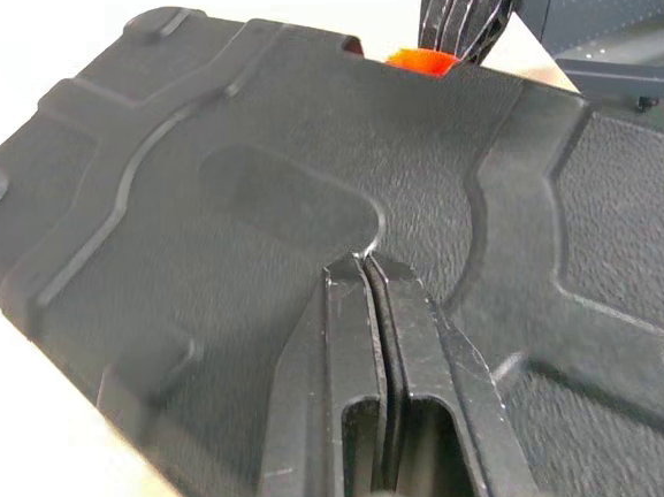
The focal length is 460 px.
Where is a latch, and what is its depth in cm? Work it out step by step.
Pixel: (421, 58)
Edges: (393, 55), (450, 66)
Size in pixels = sqrt((450 - 393)**2 + (66 - 55)**2) = 58 px
Real size ~ 1.8 cm
Depth = focal length * real size / size in pixels = 460 * 1.8 / 58 = 14.3 cm
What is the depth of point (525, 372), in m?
0.099
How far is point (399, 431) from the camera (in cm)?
6.4
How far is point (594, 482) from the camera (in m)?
0.095
